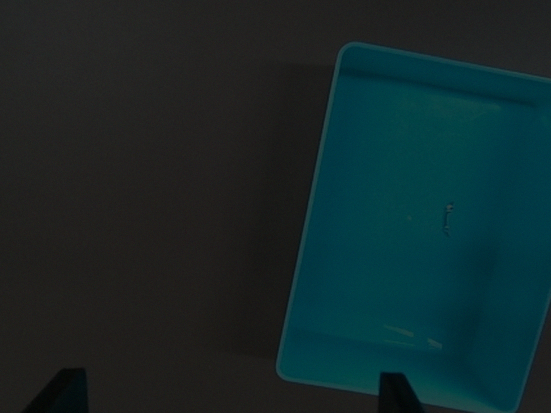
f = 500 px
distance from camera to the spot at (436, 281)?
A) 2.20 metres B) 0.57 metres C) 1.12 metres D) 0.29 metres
B)
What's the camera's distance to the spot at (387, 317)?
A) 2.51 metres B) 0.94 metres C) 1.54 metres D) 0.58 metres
D)
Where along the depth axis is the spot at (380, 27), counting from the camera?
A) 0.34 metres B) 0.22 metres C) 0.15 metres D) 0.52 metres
D)
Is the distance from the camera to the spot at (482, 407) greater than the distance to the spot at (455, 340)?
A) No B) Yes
A)
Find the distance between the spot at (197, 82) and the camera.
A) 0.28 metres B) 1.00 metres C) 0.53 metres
C)
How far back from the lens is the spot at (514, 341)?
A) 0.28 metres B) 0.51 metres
B)
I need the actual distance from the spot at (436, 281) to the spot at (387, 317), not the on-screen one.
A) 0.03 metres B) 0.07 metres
B)
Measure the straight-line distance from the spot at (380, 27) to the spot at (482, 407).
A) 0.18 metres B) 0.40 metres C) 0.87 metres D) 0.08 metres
B)
